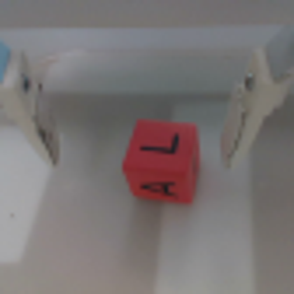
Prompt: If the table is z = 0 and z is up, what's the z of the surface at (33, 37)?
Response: 16 mm

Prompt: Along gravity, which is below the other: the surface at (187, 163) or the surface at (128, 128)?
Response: the surface at (128, 128)

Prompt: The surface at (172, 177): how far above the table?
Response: 32 mm

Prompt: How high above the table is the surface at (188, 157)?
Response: 38 mm

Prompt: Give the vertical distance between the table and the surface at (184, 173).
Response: 36 mm

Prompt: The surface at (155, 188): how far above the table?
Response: 17 mm

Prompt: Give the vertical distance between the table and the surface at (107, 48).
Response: 0 mm

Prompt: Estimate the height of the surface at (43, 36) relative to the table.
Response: 16 mm

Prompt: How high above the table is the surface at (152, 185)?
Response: 20 mm

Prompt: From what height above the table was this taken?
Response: 193 mm

